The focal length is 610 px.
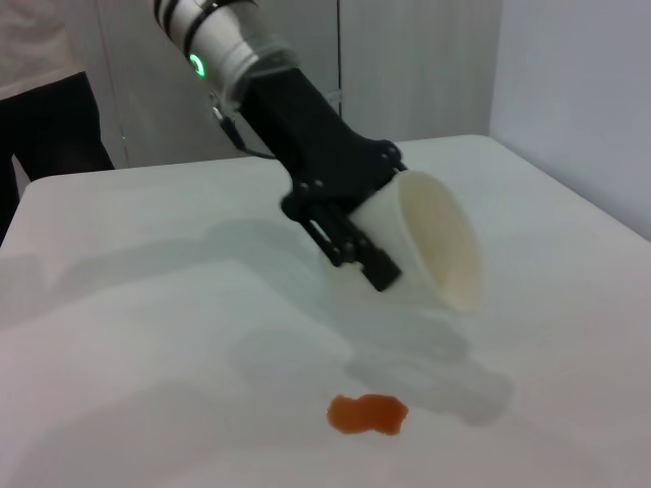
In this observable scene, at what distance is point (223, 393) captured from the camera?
16.15 inches

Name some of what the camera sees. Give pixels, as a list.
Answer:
- cup [432, 239]

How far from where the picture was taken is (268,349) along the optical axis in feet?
1.483

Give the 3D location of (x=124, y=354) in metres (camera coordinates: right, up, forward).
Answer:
(-0.150, -0.078, 0.446)

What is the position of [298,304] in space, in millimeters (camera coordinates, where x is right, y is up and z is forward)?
(-28, -48, 503)

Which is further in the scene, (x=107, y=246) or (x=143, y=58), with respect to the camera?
(x=143, y=58)

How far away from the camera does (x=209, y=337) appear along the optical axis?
46.5cm

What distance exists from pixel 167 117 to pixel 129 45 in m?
0.248

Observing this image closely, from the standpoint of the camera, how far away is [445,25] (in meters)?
1.329

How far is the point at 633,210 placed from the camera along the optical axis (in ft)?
2.095

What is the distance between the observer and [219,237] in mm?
607

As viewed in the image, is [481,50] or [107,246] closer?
[107,246]

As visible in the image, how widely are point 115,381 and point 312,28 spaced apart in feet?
5.748

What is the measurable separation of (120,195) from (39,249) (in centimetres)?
13.1

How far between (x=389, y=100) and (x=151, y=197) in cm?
110.6

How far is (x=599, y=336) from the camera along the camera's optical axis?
1.543 ft

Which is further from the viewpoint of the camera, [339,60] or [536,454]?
[339,60]

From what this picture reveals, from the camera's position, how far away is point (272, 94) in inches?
14.17
